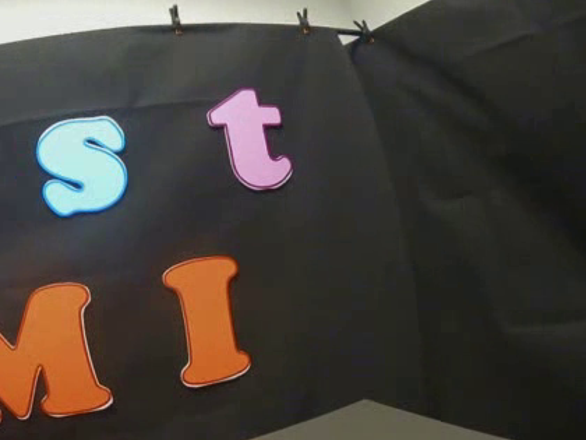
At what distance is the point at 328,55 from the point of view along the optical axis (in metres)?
1.463

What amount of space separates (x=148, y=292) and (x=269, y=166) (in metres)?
0.495

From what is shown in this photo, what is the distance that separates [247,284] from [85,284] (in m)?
0.386

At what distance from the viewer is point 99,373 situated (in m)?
0.875

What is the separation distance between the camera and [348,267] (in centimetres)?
123.4

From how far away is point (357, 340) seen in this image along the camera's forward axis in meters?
1.193

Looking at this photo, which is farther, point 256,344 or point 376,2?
point 376,2

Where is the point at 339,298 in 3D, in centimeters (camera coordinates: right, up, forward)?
(12.8, -23.2, 119.9)

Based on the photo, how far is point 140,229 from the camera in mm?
1001

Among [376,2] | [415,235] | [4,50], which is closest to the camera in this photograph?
[4,50]

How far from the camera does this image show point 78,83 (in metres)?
1.036

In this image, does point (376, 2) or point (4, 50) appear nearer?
point (4, 50)

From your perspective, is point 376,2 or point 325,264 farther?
point 376,2

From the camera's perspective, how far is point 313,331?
1.142 m

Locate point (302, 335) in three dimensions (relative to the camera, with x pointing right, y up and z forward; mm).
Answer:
(29, -332, 1126)

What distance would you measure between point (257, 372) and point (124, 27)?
1.145 meters

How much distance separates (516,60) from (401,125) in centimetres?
47.1

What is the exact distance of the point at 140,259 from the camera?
0.983m

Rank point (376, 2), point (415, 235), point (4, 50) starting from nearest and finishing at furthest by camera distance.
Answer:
point (4, 50) < point (415, 235) < point (376, 2)

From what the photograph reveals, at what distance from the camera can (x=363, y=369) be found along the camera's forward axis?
3.872 ft

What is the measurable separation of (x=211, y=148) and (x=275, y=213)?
0.818 ft

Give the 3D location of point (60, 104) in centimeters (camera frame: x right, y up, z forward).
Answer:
(-54.6, 35.2, 99.6)

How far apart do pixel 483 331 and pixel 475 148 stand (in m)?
0.571
